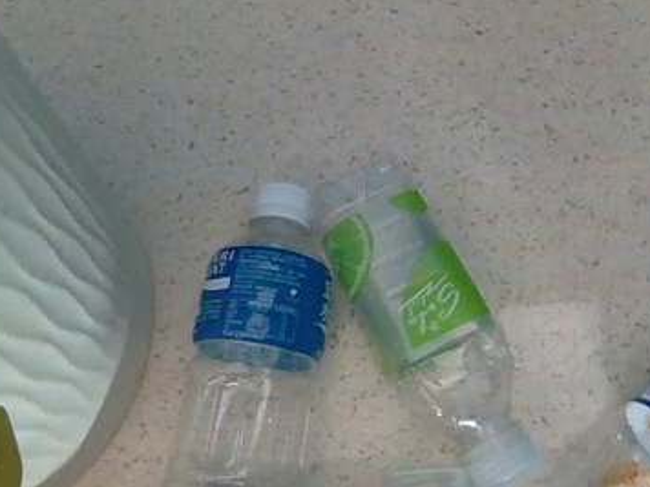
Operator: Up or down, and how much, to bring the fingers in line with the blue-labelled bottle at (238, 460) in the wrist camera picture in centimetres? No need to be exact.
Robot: down 17 centimeters
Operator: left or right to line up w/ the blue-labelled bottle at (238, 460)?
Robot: left
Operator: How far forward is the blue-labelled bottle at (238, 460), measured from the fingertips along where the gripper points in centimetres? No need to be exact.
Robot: 15 centimeters
